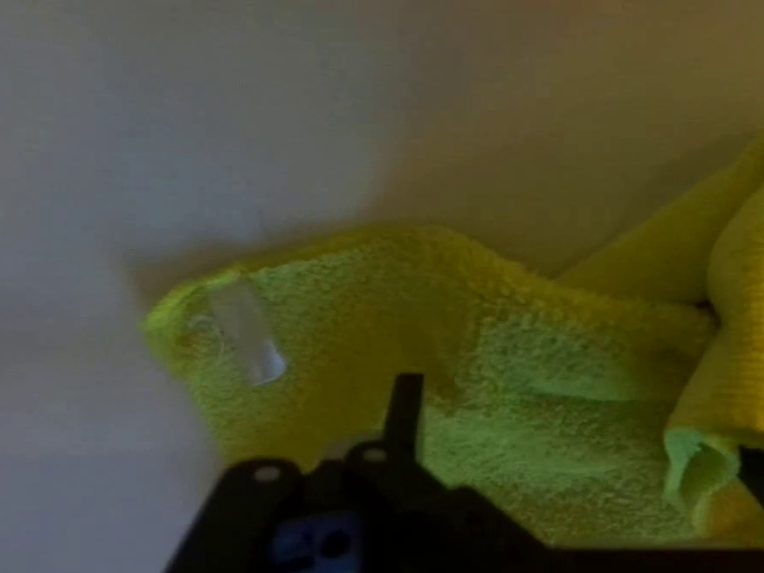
The longest side of the pale tag is approximately 0.04 metres.
The pale tag appears at a camera distance of 0.23 metres.
